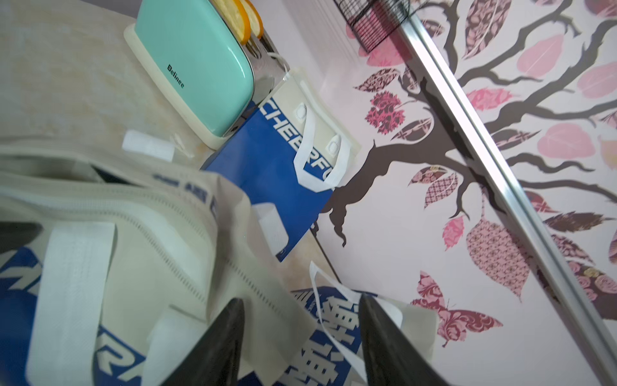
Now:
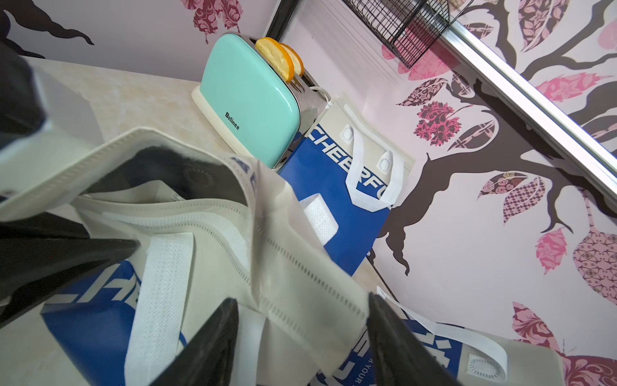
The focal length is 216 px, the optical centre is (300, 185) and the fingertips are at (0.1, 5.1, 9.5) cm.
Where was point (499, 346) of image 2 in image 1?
[398, 310]
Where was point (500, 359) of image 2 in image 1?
[397, 320]
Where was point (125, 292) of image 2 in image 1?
[28, 281]
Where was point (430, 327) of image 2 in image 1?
[349, 296]
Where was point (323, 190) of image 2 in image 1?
[271, 168]
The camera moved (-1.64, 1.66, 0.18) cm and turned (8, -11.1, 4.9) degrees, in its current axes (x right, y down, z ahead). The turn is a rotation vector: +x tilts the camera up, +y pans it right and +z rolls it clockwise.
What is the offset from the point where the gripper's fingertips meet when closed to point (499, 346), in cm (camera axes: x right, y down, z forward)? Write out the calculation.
In image 1: (398, 310)
Lens distortion: small, but non-square pixels can throw off triangulation
Depth ≈ 22.6 cm
Right of the camera ≈ 20.8 cm
Down from the camera ≈ 15.7 cm
Offset = (right, down, depth) − fingertips = (20.8, 15.7, 22.6) − (0.1, 5.1, 9.5) = (20.7, 10.6, 13.1) cm
Would the fingertips close on that exact spot? no
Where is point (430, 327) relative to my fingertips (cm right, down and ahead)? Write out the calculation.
In image 1: (349, 296)
Lens distortion: small, but non-square pixels can throw off triangulation
Depth ≈ 26.0 cm
Right of the camera ≈ 15.7 cm
Down from the camera ≈ 16.0 cm
Offset = (right, down, depth) − fingertips = (15.7, 16.0, 26.0) − (0.1, 5.1, 9.5) = (15.6, 10.9, 16.5) cm
Would the fingertips close on that exact spot? no
